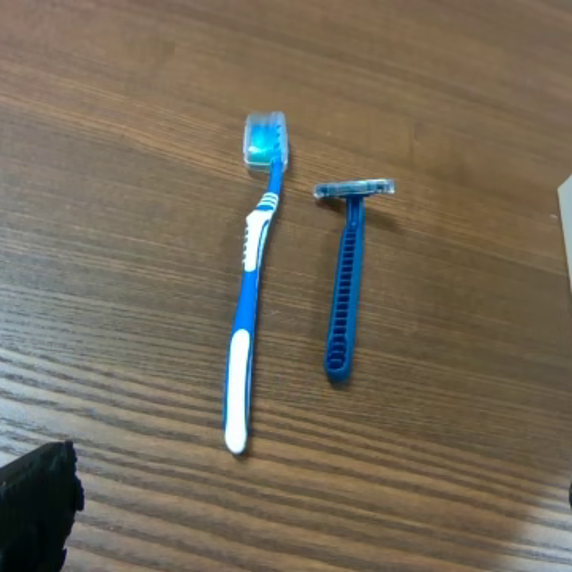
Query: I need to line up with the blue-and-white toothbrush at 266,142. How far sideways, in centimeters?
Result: Around 3.4 cm left.
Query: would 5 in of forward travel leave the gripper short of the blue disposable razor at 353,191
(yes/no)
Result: yes
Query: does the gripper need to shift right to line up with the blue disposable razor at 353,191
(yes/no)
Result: yes
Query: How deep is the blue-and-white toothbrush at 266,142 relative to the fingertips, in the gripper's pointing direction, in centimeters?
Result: About 21.7 cm, forward only.
